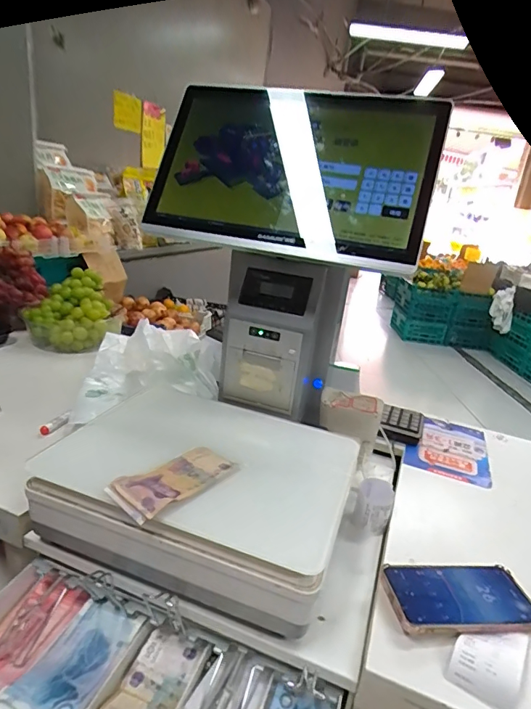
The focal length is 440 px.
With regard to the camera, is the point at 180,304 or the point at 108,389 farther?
the point at 180,304

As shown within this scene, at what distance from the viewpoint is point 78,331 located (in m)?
1.002

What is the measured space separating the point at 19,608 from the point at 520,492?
692mm

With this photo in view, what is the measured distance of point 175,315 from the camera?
230.9 centimetres

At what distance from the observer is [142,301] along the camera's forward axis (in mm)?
2363

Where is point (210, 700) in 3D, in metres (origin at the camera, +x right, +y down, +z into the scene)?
(-0.054, 0.339, 0.431)

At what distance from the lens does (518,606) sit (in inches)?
18.05

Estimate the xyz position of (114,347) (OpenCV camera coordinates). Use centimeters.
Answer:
(-32.5, -1.6, 95.8)

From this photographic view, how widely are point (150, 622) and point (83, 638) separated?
6.8 cm

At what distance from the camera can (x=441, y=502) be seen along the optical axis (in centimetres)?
65.5

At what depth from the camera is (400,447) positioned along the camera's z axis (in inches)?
29.54

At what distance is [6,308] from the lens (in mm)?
1101

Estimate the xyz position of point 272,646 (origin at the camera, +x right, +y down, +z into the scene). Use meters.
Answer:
(0.007, 0.287, 0.433)

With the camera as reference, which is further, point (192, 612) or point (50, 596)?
point (50, 596)

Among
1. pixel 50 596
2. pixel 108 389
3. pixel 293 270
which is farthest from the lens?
pixel 108 389

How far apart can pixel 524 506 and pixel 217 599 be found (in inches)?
18.78

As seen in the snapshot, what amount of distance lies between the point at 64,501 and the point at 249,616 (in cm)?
22.2

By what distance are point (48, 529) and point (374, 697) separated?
0.373 m

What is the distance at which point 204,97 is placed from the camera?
25.61 inches

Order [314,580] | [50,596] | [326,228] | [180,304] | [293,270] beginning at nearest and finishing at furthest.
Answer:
[314,580], [50,596], [293,270], [326,228], [180,304]

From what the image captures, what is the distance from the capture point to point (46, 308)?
1087mm

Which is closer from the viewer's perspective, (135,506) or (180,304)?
(135,506)

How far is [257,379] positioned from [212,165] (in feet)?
0.992
